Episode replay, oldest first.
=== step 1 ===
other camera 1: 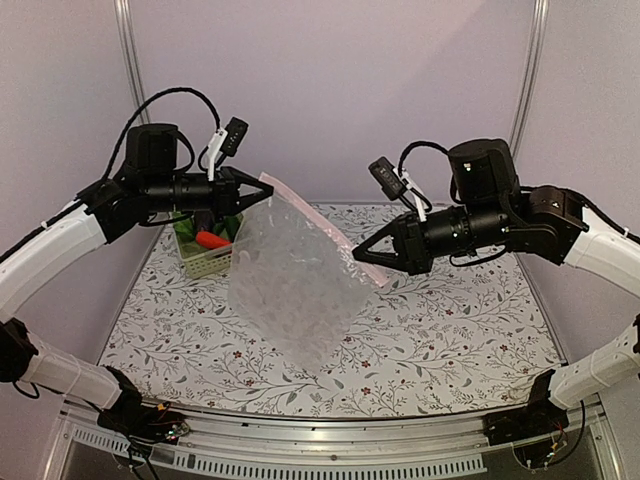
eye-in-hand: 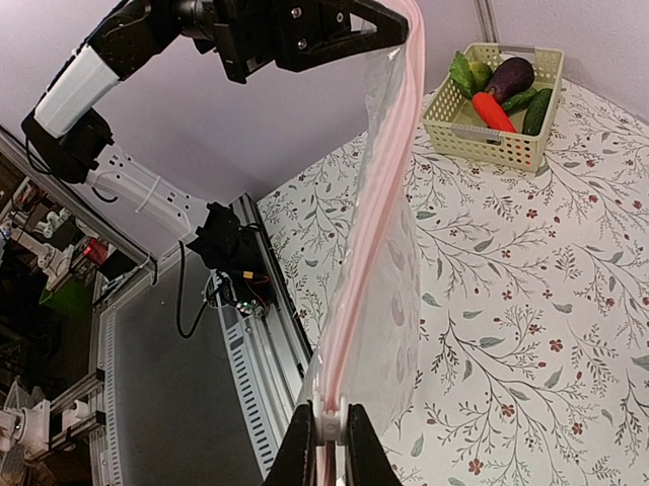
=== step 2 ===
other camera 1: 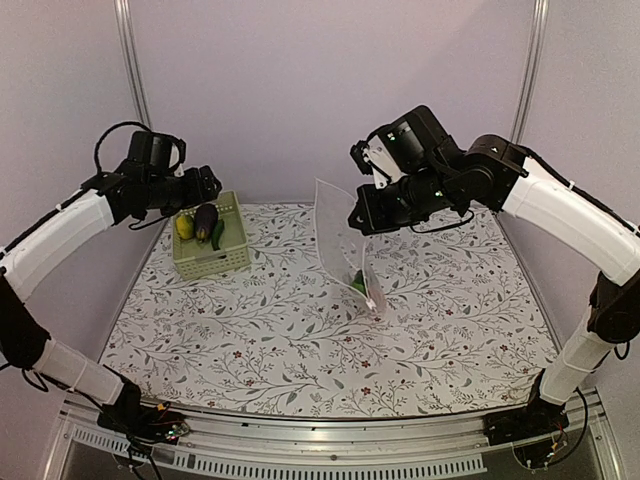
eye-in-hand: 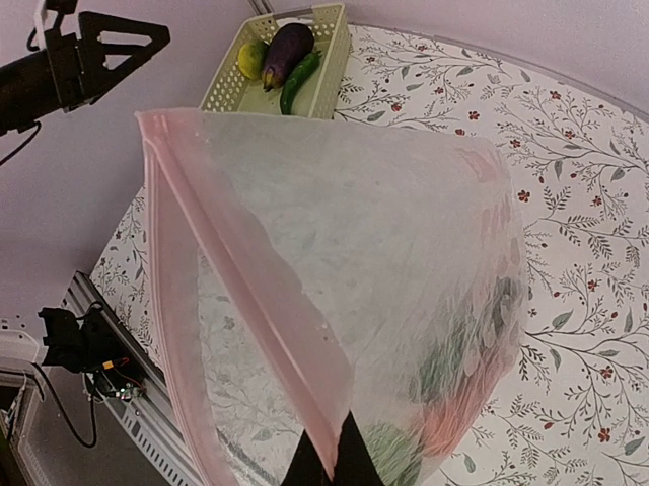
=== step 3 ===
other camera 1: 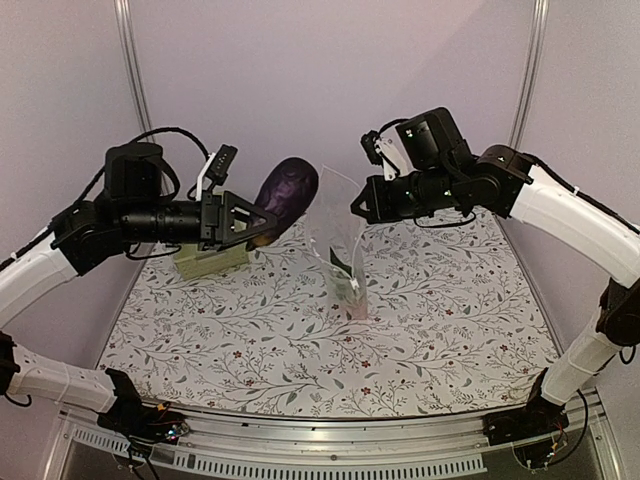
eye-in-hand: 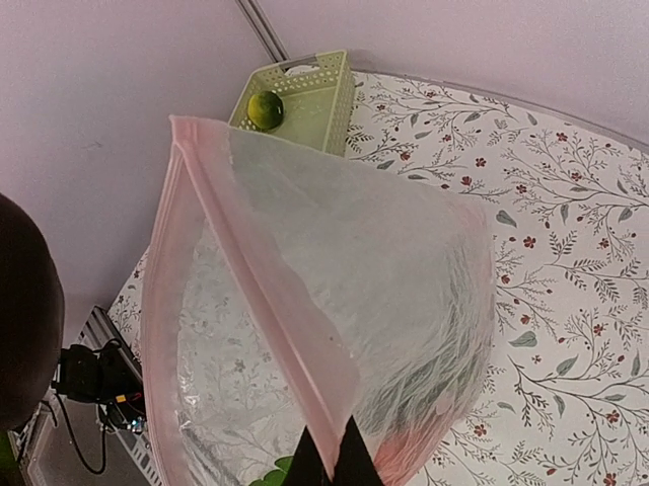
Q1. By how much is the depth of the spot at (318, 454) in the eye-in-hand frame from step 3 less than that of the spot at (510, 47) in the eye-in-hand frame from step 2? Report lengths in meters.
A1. 0.388

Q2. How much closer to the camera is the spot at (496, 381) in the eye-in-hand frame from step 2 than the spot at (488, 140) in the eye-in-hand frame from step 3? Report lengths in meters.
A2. 0.147

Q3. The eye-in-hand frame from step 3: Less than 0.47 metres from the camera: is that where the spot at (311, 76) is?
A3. No

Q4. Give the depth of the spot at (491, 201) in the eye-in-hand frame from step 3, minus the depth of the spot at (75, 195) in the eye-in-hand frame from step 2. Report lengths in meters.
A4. -0.111

